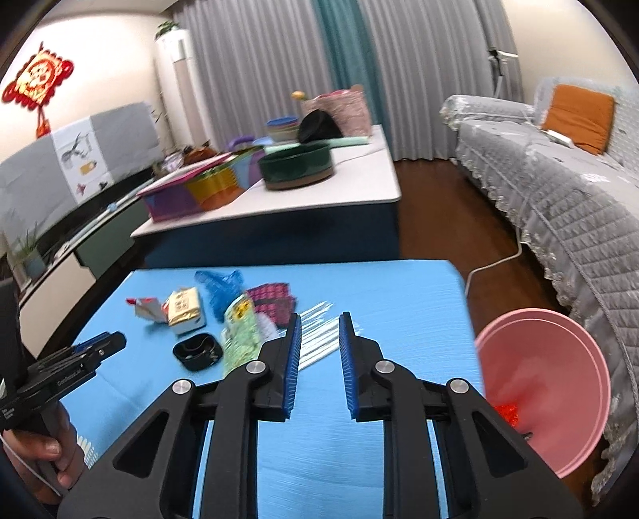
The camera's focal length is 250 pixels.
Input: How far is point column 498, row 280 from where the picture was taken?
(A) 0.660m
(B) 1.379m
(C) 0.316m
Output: (A)
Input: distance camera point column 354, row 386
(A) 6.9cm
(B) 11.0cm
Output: (A)
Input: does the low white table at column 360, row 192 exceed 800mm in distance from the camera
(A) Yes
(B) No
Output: (B)
